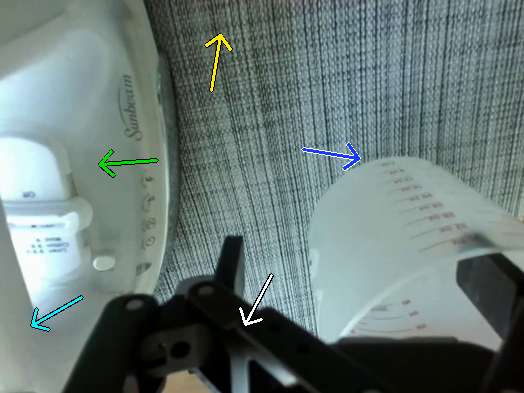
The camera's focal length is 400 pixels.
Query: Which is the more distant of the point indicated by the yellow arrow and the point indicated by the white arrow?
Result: the point indicated by the yellow arrow
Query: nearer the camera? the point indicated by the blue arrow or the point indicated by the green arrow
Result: the point indicated by the green arrow
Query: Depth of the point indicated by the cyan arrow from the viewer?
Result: about 142 millimetres
